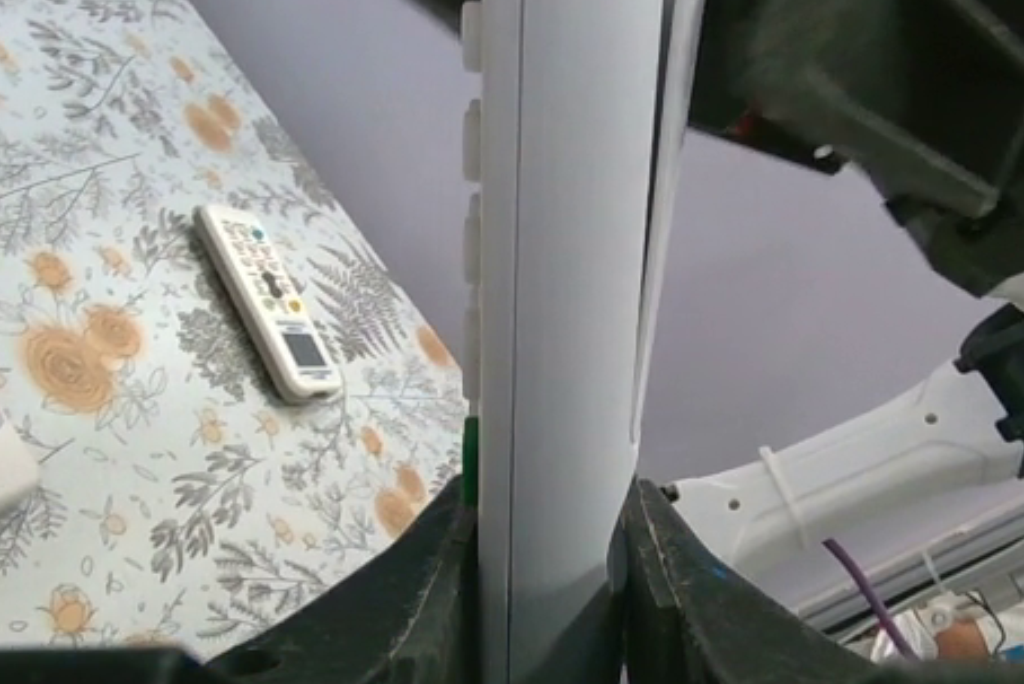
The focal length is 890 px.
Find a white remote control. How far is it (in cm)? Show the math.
Position in the image: (289, 344)
Edges: (218, 205), (317, 398)
Size in pixels = √((317 - 218)² + (398 - 205)²) = 217 px
Physical size ≈ 13.3 cm
Depth = focal length × physical size / size in pixels = 890 × 13.3 / 217 = 54.5 cm
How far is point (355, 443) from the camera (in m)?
0.56
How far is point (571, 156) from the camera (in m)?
0.09
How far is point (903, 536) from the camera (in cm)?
80.9
